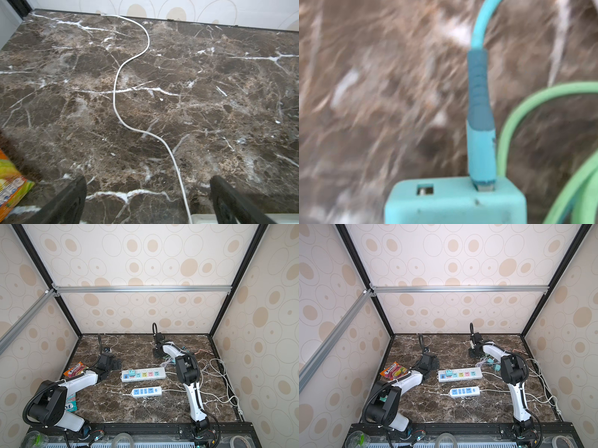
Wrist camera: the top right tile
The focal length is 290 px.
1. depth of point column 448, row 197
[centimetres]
That's 8 cm.
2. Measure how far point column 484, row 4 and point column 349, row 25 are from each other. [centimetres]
Estimated: 5 cm.
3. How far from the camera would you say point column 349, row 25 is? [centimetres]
Somewhere near 11 cm.
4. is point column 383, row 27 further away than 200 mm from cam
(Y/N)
N.
